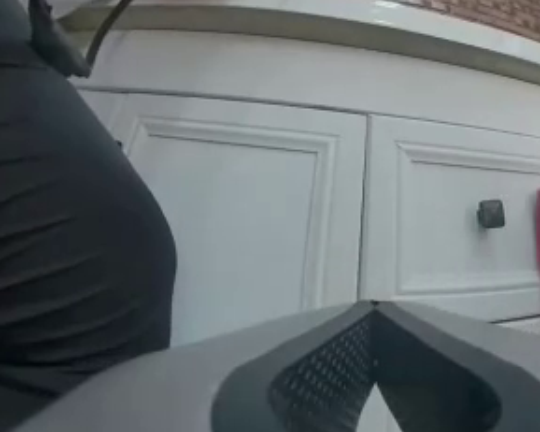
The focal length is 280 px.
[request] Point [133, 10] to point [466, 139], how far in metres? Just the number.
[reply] 0.44
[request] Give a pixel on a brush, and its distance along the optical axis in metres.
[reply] No brush visible
